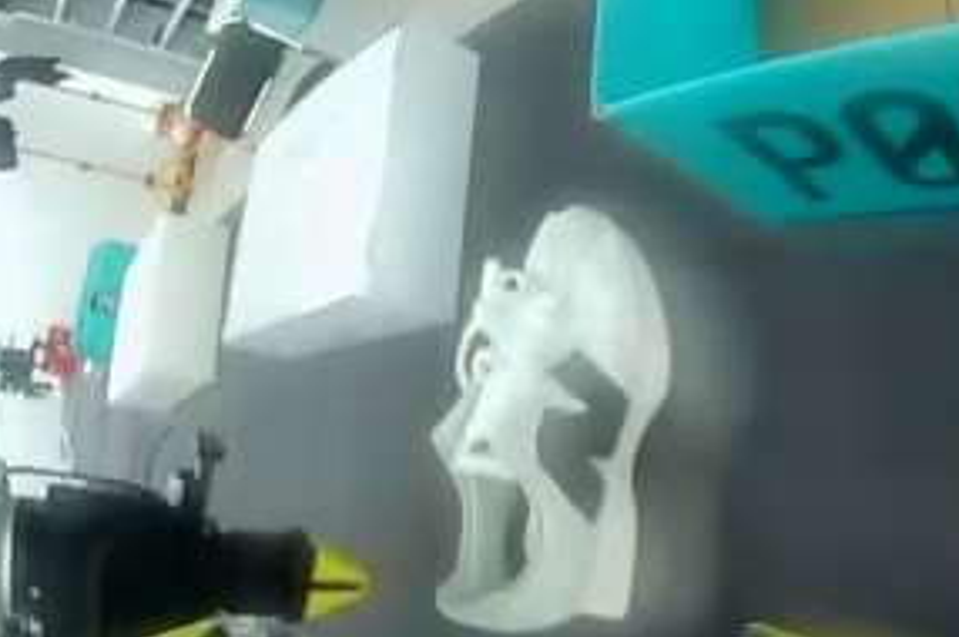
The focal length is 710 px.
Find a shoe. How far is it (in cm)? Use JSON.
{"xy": [565, 353], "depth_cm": 43.8}
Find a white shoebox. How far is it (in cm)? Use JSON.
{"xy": [363, 172], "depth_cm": 62.9}
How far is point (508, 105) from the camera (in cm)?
63.8
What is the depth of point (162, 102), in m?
4.344
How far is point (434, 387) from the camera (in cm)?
66.3
